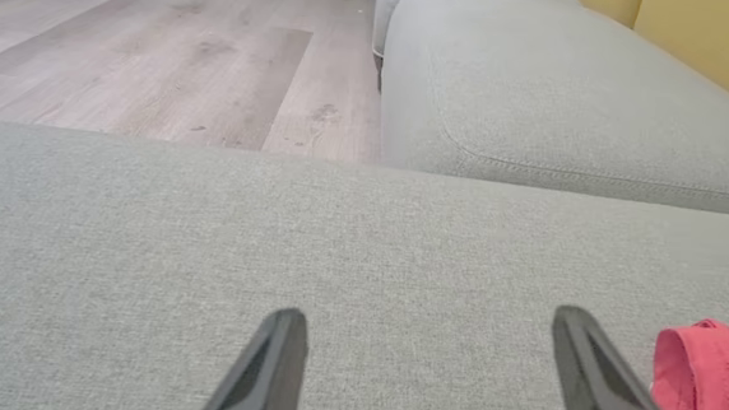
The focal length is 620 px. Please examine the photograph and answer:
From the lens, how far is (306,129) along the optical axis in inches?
59.89

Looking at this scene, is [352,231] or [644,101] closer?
[352,231]

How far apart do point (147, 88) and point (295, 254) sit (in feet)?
4.662

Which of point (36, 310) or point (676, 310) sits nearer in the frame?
point (36, 310)

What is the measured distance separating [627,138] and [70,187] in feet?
1.821

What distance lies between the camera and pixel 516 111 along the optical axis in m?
0.703

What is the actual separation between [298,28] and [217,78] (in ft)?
2.413

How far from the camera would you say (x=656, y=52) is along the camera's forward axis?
1.143 meters

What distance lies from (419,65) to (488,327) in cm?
72.1

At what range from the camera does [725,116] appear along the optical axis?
0.798 metres

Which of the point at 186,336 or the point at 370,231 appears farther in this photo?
the point at 370,231

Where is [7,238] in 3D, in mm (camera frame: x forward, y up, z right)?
(322, -17, -176)

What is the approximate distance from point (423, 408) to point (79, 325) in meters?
0.148

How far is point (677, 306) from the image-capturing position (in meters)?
0.320

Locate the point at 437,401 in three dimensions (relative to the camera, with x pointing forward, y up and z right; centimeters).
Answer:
(24.4, -8.0, 3.0)

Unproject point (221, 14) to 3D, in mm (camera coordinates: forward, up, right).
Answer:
(2446, 698, -523)

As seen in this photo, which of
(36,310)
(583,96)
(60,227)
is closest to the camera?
(36,310)

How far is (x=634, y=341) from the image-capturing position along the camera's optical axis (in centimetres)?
28.9

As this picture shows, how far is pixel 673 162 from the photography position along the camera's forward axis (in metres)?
0.656

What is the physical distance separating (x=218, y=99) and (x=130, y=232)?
1.344 metres

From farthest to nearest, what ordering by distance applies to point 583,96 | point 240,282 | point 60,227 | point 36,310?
point 583,96, point 60,227, point 240,282, point 36,310

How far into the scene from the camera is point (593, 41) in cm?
108.7

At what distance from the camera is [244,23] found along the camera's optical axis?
2.362m
